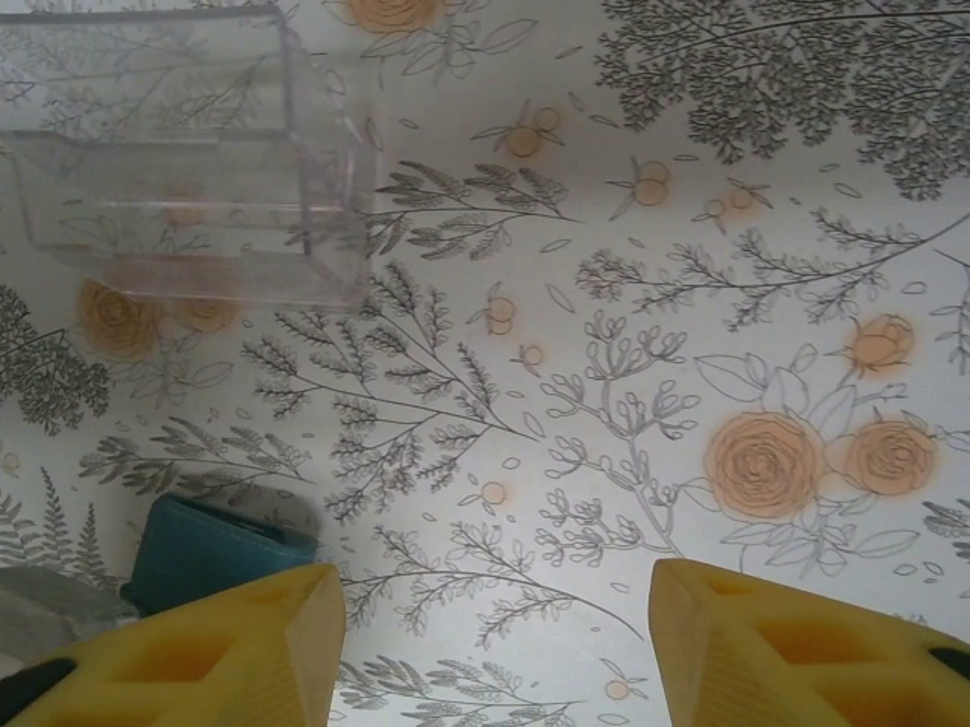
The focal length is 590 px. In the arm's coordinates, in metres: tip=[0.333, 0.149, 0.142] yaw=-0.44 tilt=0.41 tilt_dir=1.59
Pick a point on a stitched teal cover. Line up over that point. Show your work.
Stitched teal cover: at (200, 552)
Spot straight below the gripper: (558, 434)
Gap right in the picture ~ -0.138 m
Gap up in the picture ~ -0.046 m
Picture right, in the arm's axes = (cos(yaw), sin(yaw)) = (cos(-0.44), sin(-0.44)) = (0.905, -0.426)
Picture up, in the arm's axes = (-sin(yaw), cos(yaw)) = (0.426, 0.905)
Move = gap right * picture right + gap up * picture up = -0.138 * (0.905, -0.426) + (-0.046) * (0.426, 0.905) = (-0.144, 0.017) m
Goal = tip + move = (0.333, 0.149) + (-0.144, 0.017) = (0.189, 0.166) m
Distance to move = sqrt((-0.144)**2 + 0.017**2) = 0.145 m
Lined up before the move (within 0.02 m)? 0.145 >= 0.02, so no
